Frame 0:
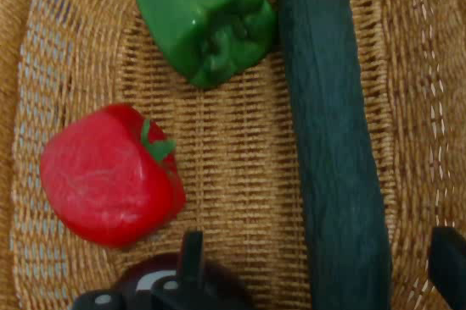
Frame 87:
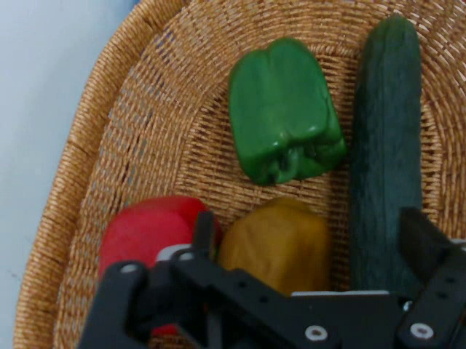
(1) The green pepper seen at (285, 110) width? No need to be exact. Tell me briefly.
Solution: Close to 59 mm.
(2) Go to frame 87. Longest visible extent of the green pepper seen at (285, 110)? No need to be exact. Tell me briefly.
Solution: 86 mm, roughly.
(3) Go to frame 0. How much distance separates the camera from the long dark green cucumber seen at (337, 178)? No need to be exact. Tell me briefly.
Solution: 222 mm, roughly.
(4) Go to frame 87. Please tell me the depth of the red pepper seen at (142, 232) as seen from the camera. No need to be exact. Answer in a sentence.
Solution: That's 237 mm.
